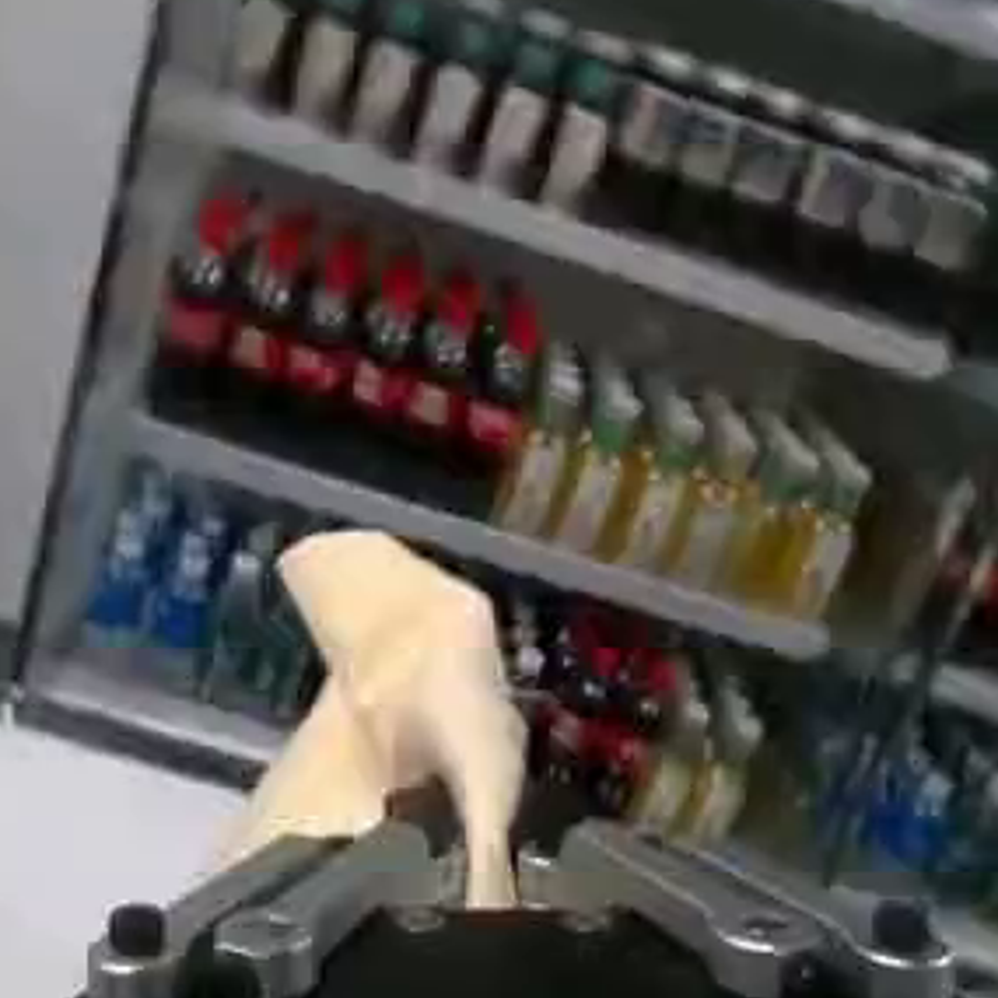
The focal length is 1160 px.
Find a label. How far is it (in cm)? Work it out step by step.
Position in the image: (390, 71)
Edge pixels: (366, 141), (399, 42)
Apparent size = √((399 − 366)² + (141 − 42)²) = 104 px
True size ≈ 10.9 cm
Depth = focal length × true size / apparent size = 1160 × 10.9 / 104 = 121.6 cm
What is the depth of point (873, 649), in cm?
132.6
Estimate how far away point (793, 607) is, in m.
1.403
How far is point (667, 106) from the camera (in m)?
1.261
